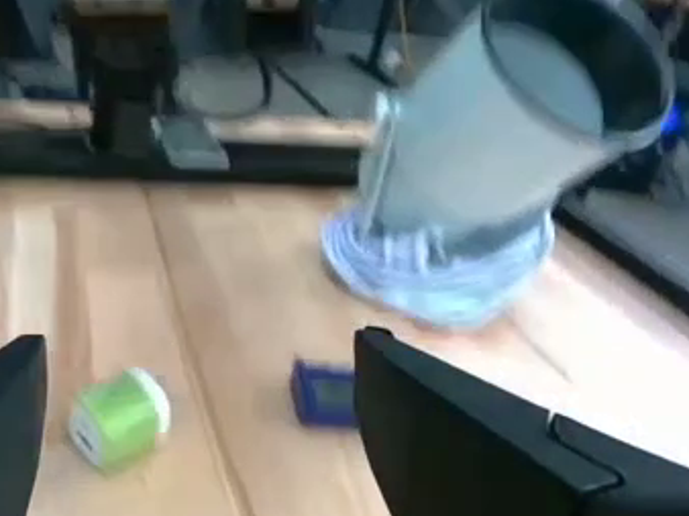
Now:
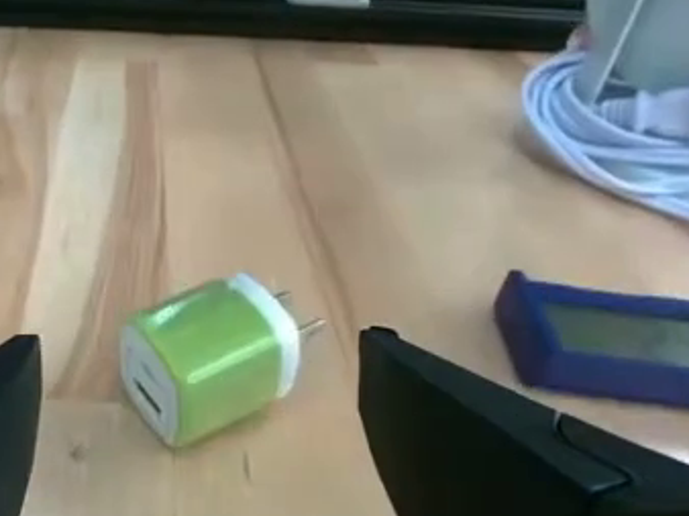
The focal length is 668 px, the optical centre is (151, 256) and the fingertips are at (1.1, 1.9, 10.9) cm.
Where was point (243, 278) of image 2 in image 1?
[136, 369]
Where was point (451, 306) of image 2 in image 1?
[268, 383]
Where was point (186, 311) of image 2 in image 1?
[105, 389]
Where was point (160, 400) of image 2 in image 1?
[93, 443]
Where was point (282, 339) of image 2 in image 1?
[158, 404]
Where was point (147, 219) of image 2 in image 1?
[78, 334]
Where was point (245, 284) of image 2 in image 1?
[137, 372]
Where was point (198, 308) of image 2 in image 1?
[112, 387]
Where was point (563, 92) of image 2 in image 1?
[346, 234]
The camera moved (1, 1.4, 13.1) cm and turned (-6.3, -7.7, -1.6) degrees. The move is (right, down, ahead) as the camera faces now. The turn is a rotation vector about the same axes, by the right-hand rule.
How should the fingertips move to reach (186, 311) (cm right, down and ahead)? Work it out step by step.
In image 1: (105, 389)
Lens distortion: small
With the camera's turn undone = (105, 389) rotated by (6.3, 7.7, 1.6) degrees = (192, 314)
Disparity in x = 192 - 186 = 6 px, too small to triangulate
Depth: about 15.8 cm
Right of the camera = (x - centre x) * depth / focal length = (186 - 151) * 15.8 / 668 = 0.8 cm
Down from the camera = (y - centre y) * depth / focal length = (311 - 256) * 15.8 / 668 = 1.3 cm
From the fingertips = (right, down, depth) - fingertips = (0.8, 1.3, 15.8) - (1.1, 1.9, 10.9) = (-0.3, -0.6, 4.9) cm
Would closing now pinch that exact spot? no
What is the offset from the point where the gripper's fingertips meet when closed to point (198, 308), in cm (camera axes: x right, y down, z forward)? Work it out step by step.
In image 1: (112, 387)
Lens distortion: small
With the camera's turn undone = (112, 387) rotated by (6.3, 7.7, 1.6) degrees = (199, 312)
Disparity in y = 312 - 308 = 4 px, too small to triangulate
Depth: about 15.8 cm
Right of the camera = (x - centre x) * depth / focal length = (198 - 151) * 15.8 / 668 = 1.1 cm
Down from the camera = (y - centre y) * depth / focal length = (308 - 256) * 15.8 / 668 = 1.2 cm
From the fingertips = (right, down, depth) - fingertips = (1.1, 1.2, 15.8) - (1.1, 1.9, 10.9) = (0.0, -0.7, 4.9) cm
Would closing now pinch that exact spot? no
